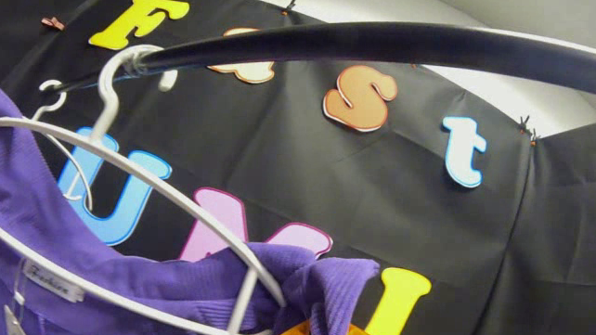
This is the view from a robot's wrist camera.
- depth of the rail seen at (x=471, y=51): 3.0 inches
- the spot at (x=88, y=173) depth from viewpoint: 24.1 inches
- depth of the spot at (x=456, y=228): 29.6 inches
- measured distance the rail seen at (x=471, y=51) to the spot at (x=88, y=173): 31.2 inches
- range to the spot at (x=220, y=204): 26.5 inches
- the spot at (x=514, y=38) depth from viewpoint: 2.6 inches
- larger camera distance the spot at (x=169, y=289) or the spot at (x=366, y=85): The spot at (x=366, y=85)
